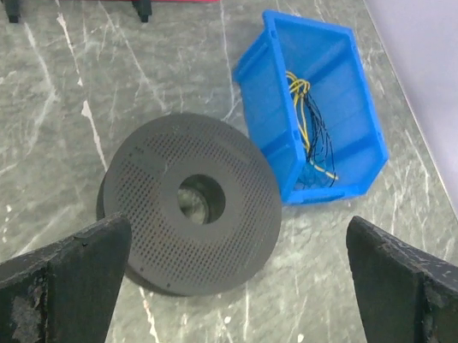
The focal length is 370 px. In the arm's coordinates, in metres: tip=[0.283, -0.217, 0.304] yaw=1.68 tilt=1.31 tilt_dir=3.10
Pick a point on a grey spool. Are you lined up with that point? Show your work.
Grey spool: pixel (186, 160)
Going straight down, the gripper lands at: (110, 282)
Gap right in the image ~ 0.048 m
Gap up in the image ~ 0.125 m
Image right, in the arm's axes = (cos(yaw), sin(yaw)) = (cos(1.68), sin(1.68)) = (-0.109, 0.994)
Image up, in the arm's axes = (-sin(yaw), cos(yaw)) = (-0.994, -0.109)
Move = gap right * image right + gap up * image up = 0.048 * (-0.109, 0.994) + 0.125 * (-0.994, -0.109) = (-0.129, 0.034) m
New position = tip + move = (0.283, -0.217) + (-0.129, 0.034) = (0.154, -0.183) m
Length of the move = sqrt((-0.129)**2 + 0.034**2) = 0.133 m
Lined up (within 0.02 m)? 0.133 >= 0.02, so no
